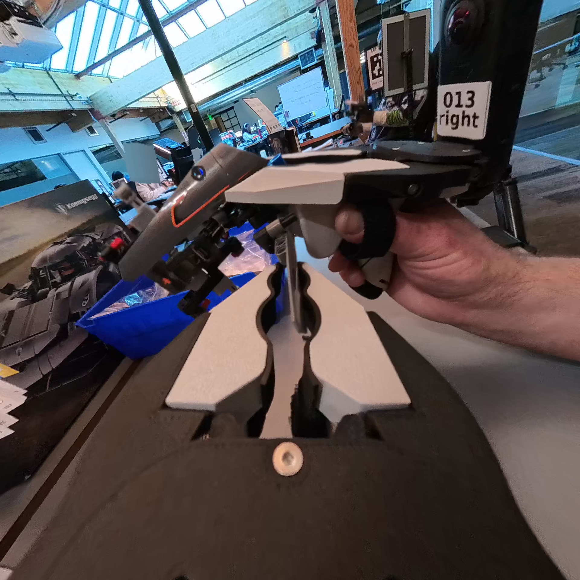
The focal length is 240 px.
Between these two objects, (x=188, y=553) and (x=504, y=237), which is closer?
(x=188, y=553)

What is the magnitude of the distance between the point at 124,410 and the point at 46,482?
1.217 feet

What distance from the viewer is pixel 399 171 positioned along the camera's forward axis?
127mm

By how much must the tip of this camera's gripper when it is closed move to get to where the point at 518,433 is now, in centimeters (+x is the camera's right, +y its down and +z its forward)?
(16.9, 12.1, 2.8)

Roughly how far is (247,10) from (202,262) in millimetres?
6898

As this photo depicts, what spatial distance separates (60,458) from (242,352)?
39.2 centimetres

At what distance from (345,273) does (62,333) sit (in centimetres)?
40.8

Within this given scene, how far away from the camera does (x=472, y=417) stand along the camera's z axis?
60 mm

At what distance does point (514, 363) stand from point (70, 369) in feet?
1.752

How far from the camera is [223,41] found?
479.8 centimetres

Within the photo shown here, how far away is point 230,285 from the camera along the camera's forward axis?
0.200 meters

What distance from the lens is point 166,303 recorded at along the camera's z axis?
0.329m

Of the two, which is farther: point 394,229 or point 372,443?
point 394,229

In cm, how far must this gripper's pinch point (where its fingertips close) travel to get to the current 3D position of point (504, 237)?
37.5

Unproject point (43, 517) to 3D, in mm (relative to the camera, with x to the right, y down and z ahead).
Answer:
(-250, 230, 246)

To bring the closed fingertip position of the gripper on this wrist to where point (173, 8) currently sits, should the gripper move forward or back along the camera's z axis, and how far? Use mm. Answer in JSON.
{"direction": "forward", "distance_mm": 4320}

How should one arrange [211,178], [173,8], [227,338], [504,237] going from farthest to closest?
[173,8], [504,237], [211,178], [227,338]

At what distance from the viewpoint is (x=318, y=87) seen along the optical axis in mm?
4434

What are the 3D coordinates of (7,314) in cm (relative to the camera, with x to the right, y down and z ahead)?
(-35.3, 3.1, 30.4)

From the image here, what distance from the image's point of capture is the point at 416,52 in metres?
1.231

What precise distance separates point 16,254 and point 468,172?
505mm

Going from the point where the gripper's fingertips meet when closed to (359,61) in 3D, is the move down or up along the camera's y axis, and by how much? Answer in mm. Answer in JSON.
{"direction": "up", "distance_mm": 2813}

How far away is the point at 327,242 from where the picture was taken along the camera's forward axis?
0.532 feet

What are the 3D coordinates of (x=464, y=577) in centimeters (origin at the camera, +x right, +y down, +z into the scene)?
(2.6, 4.3, 3.6)

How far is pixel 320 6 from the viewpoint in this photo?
15.103 ft

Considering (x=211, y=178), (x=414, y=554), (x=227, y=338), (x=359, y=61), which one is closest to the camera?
(x=414, y=554)
